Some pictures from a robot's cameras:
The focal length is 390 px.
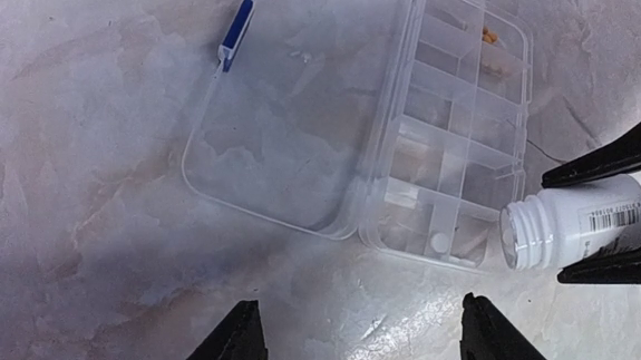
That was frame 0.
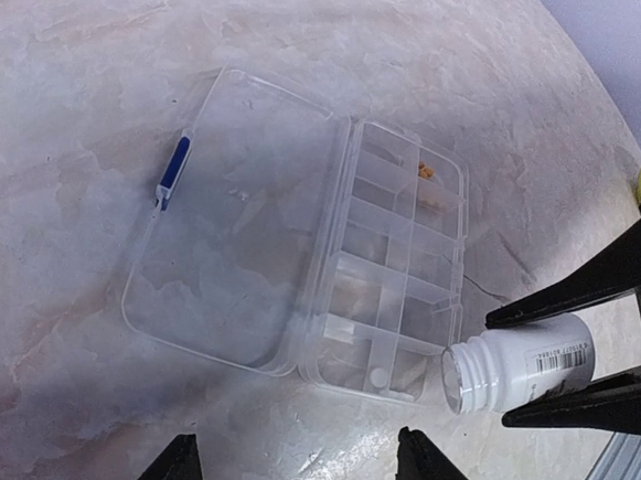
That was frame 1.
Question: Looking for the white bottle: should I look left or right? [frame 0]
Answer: Right.

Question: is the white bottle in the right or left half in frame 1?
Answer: Right.

